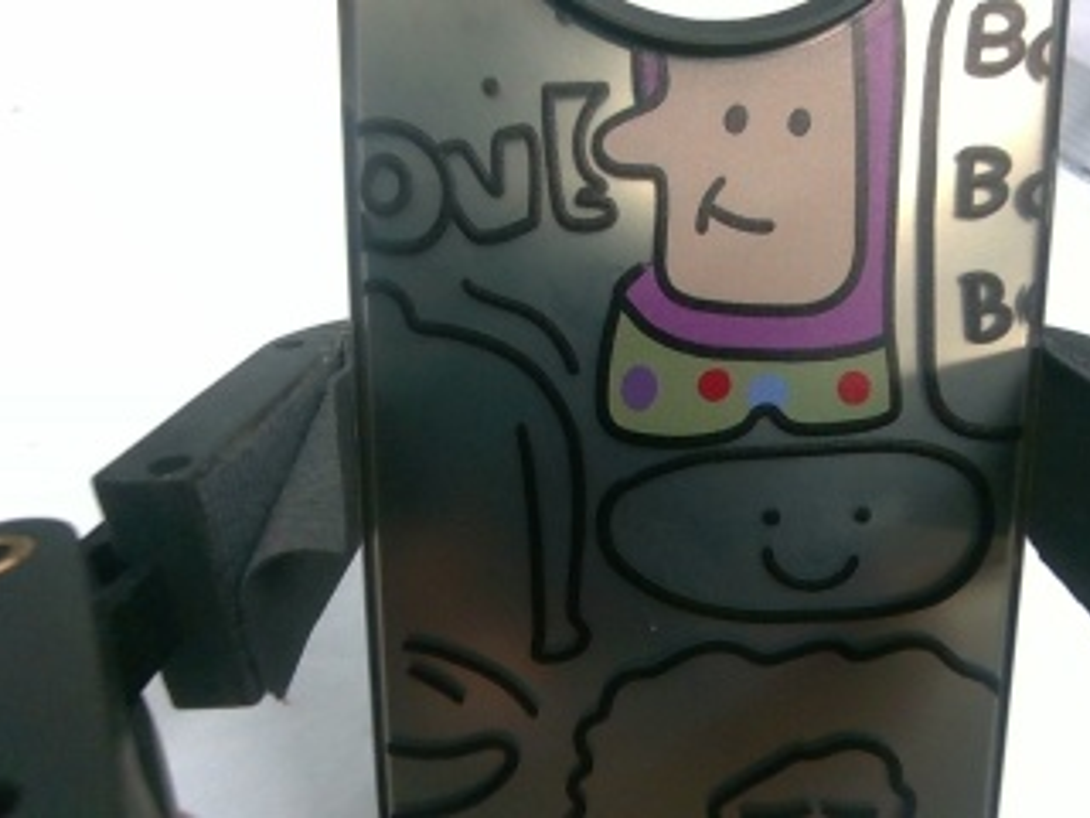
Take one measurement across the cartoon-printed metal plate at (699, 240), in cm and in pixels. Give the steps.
Real span: about 7.1 cm
Opposite edges: (362, 409), (1020, 409)
Apparent span = 1020 - 362 = 658 px
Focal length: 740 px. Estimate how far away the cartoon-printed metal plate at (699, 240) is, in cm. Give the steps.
Distance = focal length * real span / apparent span = 740 * 7.1 / 658 = 8.0 cm
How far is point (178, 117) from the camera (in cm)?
19.2
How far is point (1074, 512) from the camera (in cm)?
8.0
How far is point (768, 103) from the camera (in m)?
0.07
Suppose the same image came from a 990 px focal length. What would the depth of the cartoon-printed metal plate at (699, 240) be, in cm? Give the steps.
Distance = focal length * real span / apparent span = 990 * 7.1 / 658 = 10.7 cm
